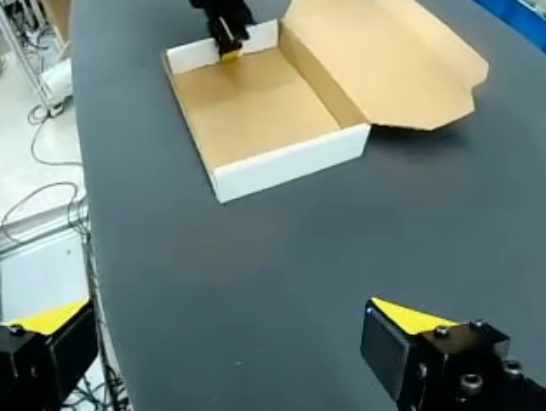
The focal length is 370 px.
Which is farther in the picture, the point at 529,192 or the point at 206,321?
the point at 529,192

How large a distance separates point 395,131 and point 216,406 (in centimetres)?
29.3

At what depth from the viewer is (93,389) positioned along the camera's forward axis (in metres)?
0.780

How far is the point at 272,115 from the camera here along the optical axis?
1.180 feet

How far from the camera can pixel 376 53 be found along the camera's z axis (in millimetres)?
359

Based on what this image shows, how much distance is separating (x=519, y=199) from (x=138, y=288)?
35.3 cm

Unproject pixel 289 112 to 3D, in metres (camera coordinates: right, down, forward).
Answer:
(0.018, -0.094, 0.363)

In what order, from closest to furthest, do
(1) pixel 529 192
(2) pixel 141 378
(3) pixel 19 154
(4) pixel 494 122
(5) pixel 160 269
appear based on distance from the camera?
1. (2) pixel 141 378
2. (5) pixel 160 269
3. (1) pixel 529 192
4. (4) pixel 494 122
5. (3) pixel 19 154

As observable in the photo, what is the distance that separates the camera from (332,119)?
0.356m

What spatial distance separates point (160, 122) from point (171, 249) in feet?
0.497

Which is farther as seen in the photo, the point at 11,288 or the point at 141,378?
the point at 11,288

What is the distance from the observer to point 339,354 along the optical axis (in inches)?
9.24

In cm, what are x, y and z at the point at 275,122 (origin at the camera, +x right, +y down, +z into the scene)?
(0.3, -8.1, 35.5)

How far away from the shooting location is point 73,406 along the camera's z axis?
750 mm

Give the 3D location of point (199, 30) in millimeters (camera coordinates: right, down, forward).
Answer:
(-101, -247, 469)

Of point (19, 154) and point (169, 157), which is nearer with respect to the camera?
point (169, 157)

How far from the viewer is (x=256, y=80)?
1.287 feet

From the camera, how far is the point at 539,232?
28.0cm

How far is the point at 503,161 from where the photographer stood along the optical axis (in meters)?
0.328

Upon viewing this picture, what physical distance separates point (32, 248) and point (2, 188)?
1.513ft

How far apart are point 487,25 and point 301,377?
24.00 inches

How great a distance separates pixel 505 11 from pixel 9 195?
9.590ft

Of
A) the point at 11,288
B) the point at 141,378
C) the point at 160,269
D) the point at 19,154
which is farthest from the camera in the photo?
the point at 19,154
